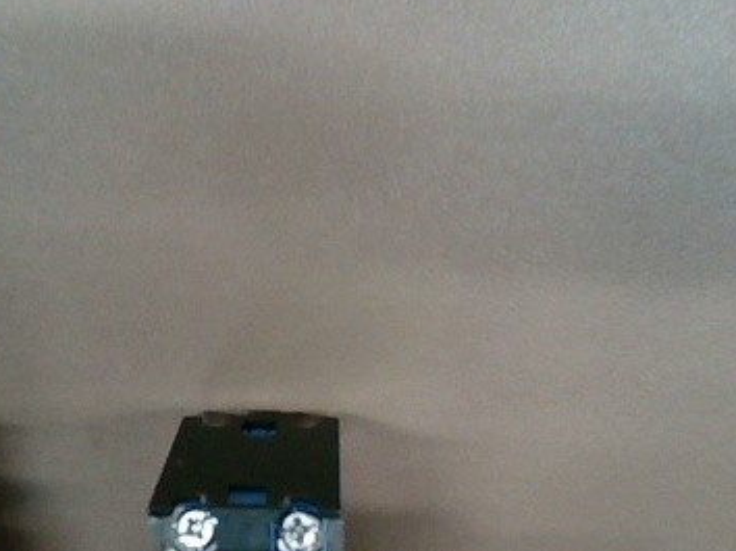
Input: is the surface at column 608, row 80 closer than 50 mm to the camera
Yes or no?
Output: no
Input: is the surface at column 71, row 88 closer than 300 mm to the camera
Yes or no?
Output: yes
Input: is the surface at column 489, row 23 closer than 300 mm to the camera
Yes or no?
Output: yes
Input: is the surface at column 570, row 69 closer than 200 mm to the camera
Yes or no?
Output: yes
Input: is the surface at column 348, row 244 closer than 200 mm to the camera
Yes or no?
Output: yes
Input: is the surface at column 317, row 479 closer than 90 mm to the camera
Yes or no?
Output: no
